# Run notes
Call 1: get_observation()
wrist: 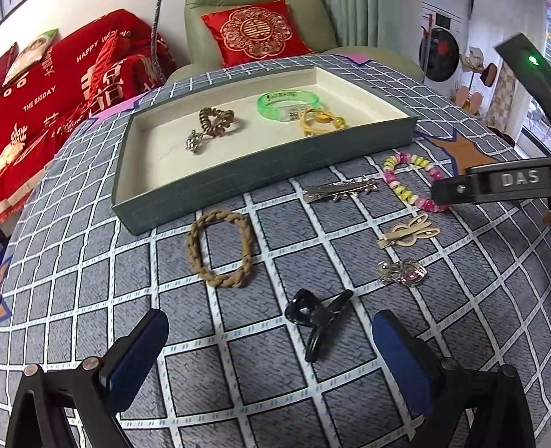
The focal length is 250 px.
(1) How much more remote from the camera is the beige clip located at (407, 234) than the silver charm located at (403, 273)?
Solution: 0.022 meters.
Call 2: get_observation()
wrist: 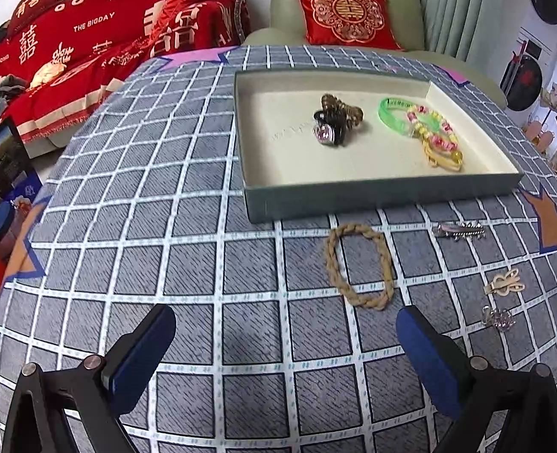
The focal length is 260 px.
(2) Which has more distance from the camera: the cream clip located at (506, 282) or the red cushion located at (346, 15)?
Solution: The red cushion.
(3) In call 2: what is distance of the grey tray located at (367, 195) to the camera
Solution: 0.175 meters.
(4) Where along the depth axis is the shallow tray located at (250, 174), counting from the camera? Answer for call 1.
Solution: 0.182 meters.
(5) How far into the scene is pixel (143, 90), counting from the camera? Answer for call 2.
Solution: 0.328 meters.
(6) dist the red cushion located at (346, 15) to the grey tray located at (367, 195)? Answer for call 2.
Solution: 1.043 meters.
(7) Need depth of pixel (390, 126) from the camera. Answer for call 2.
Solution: 0.255 meters.
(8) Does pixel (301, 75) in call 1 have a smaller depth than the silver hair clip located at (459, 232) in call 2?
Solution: No.
